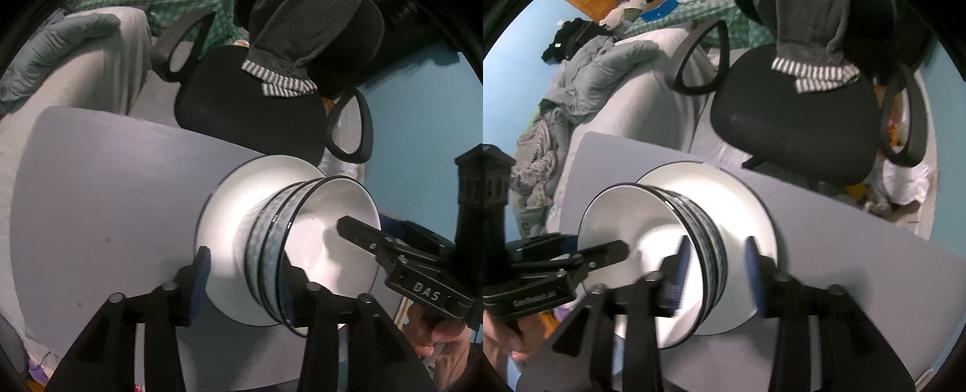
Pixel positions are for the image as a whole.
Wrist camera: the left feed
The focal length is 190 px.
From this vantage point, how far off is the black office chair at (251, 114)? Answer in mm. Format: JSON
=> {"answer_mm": 441}
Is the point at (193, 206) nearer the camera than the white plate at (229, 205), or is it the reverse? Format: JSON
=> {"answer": "white plate at (229, 205)"}
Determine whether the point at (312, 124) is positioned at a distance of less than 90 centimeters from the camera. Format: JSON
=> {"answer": true}
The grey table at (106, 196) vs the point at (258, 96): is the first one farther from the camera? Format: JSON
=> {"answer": false}
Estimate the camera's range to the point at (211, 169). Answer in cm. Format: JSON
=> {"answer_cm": 18.8}
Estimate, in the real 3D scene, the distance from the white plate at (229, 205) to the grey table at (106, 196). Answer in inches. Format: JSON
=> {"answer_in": 4.9}
